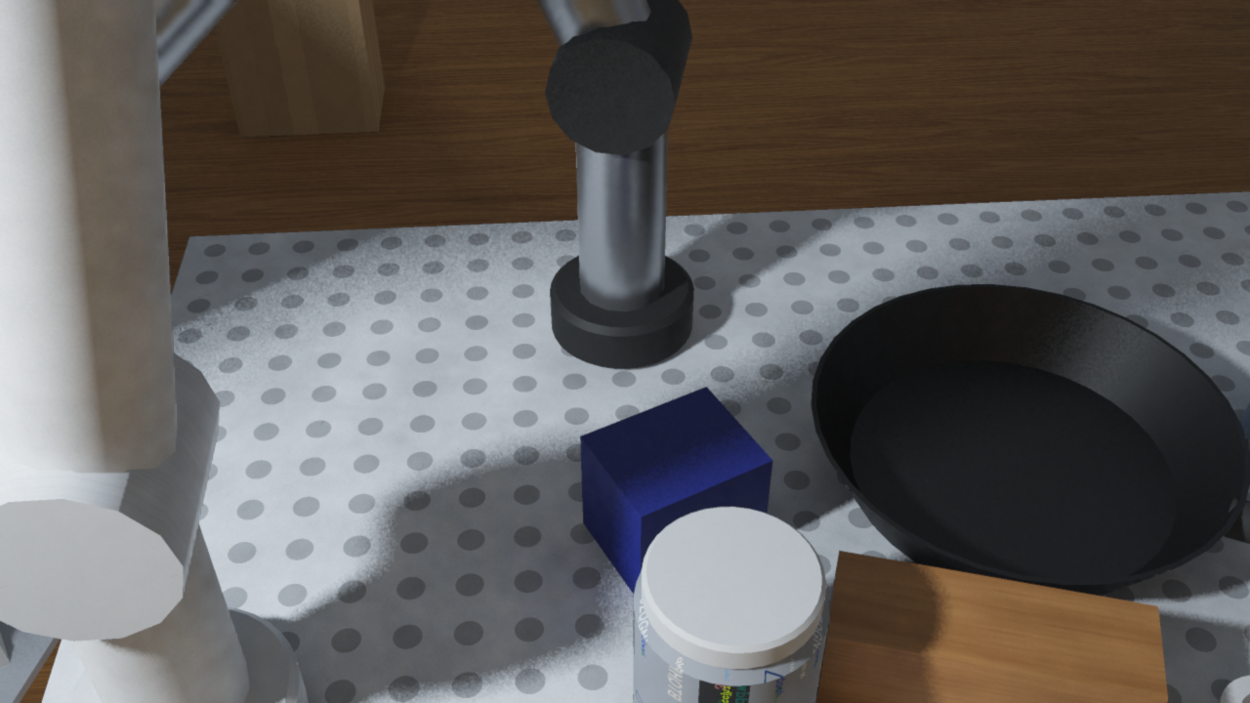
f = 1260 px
Query: Does the point at (x=536, y=468) appear closer to the camera than the jar at (x=729, y=612) in this picture?
Result: No
Query: Give me the range from the camera to the pan at (x=1030, y=438). I need it in centimeters. Reply in plain English.
Result: It's about 75.4 cm away.
Query: How far does the camera sit from the point at (x=12, y=308), in centimeters? Reply in plain English.
Result: Roughly 39.6 cm from the viewpoint.
Query: Distance between the point at (x=200, y=475) and the block at (x=666, y=474) please
I need it in centimeters. Reply in plain English.
Result: I'd say 24.1 cm.
Query: Q: distance between the jar at (x=729, y=612) and the pan at (x=1030, y=438), in centimeters? Reply in plain English.
Result: Somewhere around 30.9 cm.
Query: Which is farther away in this picture, the point at (x=200, y=475) or the point at (x=1029, y=601)? Reply in plain English.
Result: The point at (x=1029, y=601) is farther.
Query: Which would the camera see as farther away: the point at (x=1247, y=476) or the point at (x=783, y=103)? Reply in plain English.
Result: It would be the point at (x=783, y=103).
